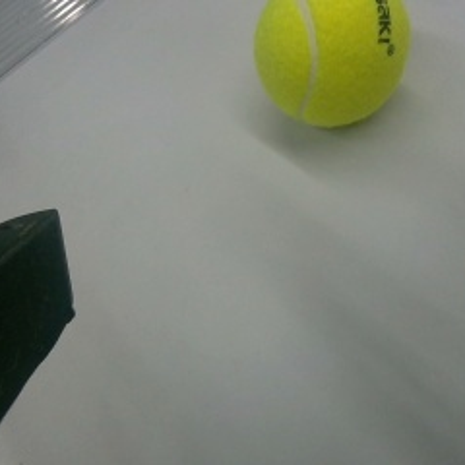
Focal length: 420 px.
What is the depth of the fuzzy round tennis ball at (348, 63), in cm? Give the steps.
True size ~ 6.0 cm
Opposite edges: (256, 63), (405, 63)
Size in the image = 405 - 256 = 149 px
Depth = focal length * true size / size in the image = 420 * 6.0 / 149 = 16.9 cm
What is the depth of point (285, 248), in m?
0.185
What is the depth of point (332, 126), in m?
0.189
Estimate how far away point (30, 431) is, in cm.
17.5
